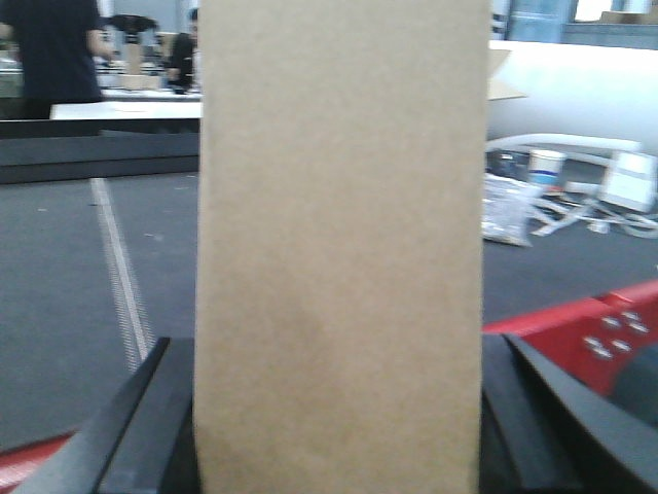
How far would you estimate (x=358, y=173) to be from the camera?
0.087 metres

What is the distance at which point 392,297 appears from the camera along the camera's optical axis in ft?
0.288

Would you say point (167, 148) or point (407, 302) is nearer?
point (407, 302)

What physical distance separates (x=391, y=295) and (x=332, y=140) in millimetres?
29

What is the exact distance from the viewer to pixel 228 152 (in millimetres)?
86

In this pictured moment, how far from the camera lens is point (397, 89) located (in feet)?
0.285

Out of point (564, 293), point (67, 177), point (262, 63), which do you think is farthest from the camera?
point (67, 177)

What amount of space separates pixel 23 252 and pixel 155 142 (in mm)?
502

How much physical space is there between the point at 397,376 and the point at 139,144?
120.0 cm

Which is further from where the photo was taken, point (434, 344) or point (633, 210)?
point (633, 210)

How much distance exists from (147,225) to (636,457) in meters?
0.911

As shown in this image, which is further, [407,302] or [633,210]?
[633,210]

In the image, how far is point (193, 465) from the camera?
0.284 ft

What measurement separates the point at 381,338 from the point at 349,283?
0.011 m

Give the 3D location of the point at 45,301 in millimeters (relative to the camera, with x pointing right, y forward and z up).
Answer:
(-353, 641, -89)

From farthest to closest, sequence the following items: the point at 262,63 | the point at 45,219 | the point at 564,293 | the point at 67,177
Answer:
the point at 67,177 > the point at 45,219 > the point at 564,293 > the point at 262,63

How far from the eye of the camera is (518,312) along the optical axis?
0.684 m

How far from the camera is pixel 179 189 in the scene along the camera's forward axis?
1.099 m

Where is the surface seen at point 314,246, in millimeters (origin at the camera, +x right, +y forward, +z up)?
(-2, 87, -3)

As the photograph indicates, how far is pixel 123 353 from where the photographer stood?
557 mm

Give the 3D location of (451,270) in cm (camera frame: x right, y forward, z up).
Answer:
(2.2, 8.9, -0.7)

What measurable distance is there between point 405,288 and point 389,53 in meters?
0.040

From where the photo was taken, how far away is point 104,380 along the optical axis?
51.2 centimetres
